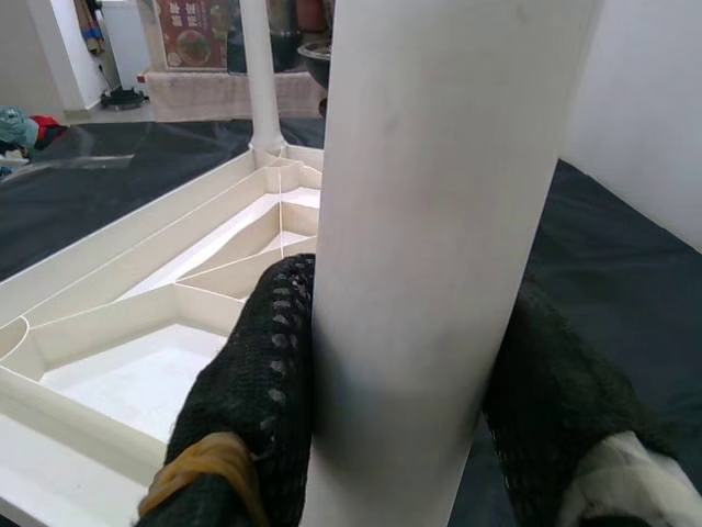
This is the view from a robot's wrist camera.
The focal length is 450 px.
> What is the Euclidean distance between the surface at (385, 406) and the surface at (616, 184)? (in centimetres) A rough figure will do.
They're about 64 cm apart.
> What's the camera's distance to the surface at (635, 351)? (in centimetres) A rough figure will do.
I'd estimate 36 cm.
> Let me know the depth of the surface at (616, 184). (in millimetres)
The depth is 590 mm.
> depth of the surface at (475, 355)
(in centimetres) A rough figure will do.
Approximately 7 cm.
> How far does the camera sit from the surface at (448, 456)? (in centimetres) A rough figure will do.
About 8 cm from the camera.
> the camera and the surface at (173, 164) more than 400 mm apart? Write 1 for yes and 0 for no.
1
